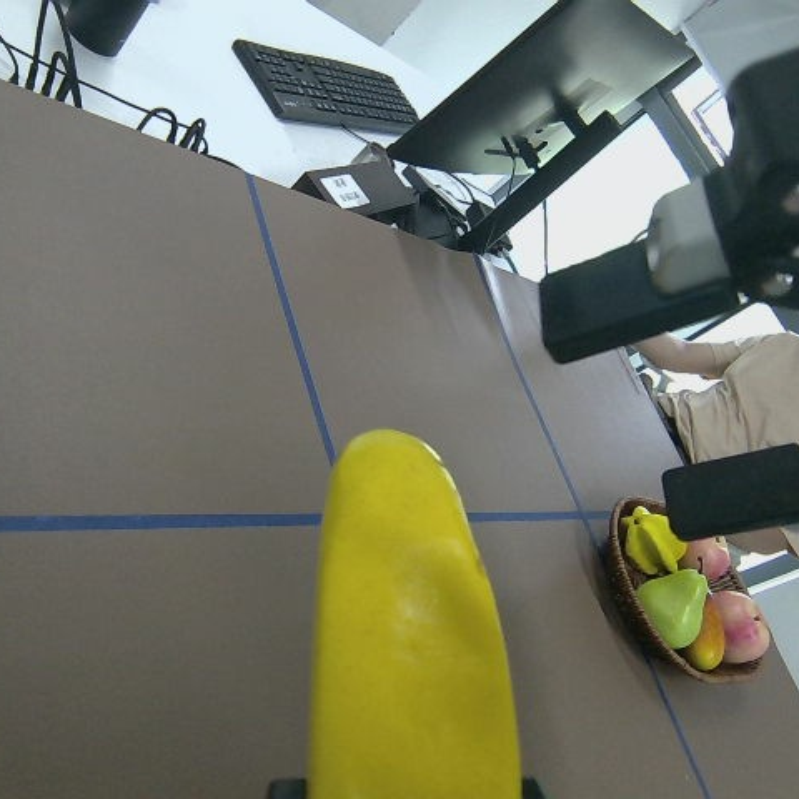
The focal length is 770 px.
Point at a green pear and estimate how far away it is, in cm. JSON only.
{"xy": [674, 598], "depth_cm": 84.1}
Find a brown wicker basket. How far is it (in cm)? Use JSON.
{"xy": [626, 578], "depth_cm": 85.0}
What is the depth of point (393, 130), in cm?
140.5
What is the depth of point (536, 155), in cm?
122.5
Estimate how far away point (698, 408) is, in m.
2.001
